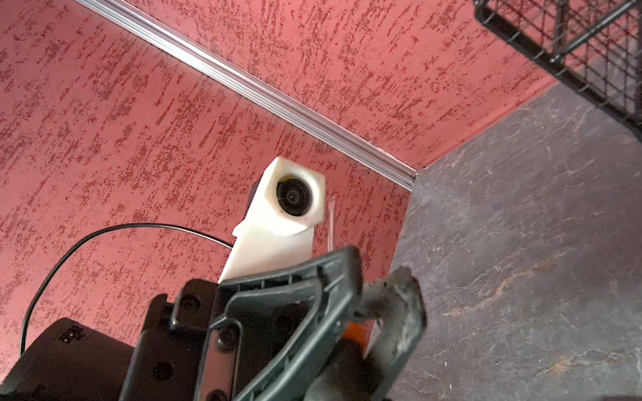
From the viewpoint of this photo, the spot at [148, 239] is 63.8 cm away.
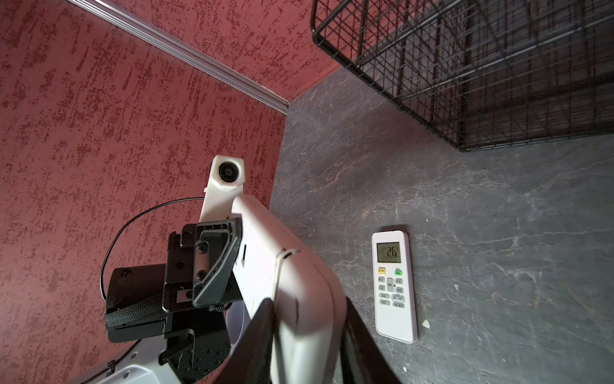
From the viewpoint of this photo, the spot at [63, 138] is 49.5 cm away.
